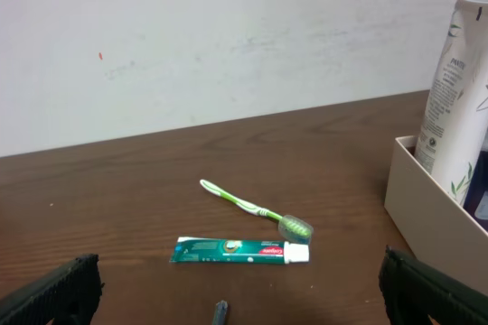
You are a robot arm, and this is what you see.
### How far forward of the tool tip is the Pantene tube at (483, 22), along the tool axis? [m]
approximately 0.151 meters

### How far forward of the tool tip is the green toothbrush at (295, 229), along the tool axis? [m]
approximately 0.174 meters

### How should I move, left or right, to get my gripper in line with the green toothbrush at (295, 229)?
right

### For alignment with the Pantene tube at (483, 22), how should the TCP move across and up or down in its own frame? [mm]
right 171 millimeters, up 71 millimeters

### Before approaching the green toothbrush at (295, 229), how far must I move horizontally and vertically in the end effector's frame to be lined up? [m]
right 0.064 meters, down 0.125 meters

